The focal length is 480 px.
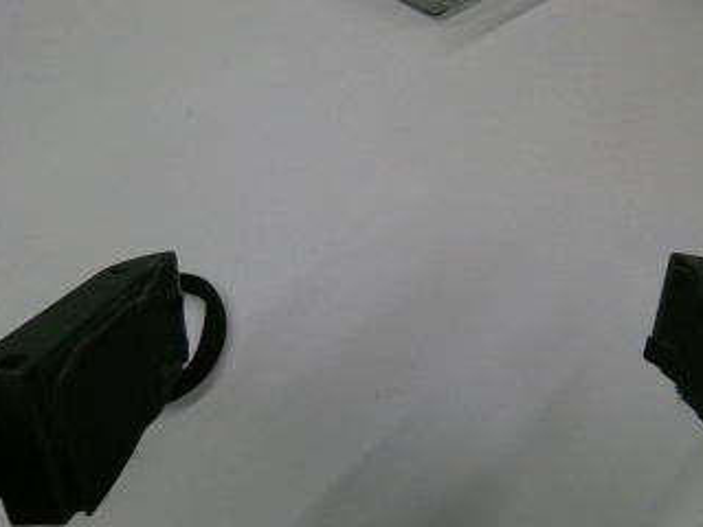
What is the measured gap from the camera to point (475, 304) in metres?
0.163

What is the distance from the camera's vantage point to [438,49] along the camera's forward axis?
252mm

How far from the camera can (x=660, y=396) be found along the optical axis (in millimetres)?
138

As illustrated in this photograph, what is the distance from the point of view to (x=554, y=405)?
0.141m

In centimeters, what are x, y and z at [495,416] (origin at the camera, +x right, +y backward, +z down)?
(4.4, -14.1, 4.6)

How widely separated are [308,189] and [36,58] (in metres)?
0.199

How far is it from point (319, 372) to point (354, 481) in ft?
0.116

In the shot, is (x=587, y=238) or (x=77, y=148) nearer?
(x=587, y=238)

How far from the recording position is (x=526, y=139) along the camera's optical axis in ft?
0.678

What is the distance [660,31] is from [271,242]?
23.7 centimetres

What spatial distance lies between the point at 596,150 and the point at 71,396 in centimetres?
20.7

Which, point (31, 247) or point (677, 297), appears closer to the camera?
point (677, 297)

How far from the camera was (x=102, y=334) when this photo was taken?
0.069 m

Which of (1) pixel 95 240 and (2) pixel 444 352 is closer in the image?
(2) pixel 444 352

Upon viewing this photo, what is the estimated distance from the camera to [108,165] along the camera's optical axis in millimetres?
223

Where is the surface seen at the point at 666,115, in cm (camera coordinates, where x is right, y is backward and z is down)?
(14.4, -20.7, -6.8)

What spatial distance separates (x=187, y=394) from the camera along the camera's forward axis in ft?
0.511

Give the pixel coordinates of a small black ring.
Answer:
[203,334]
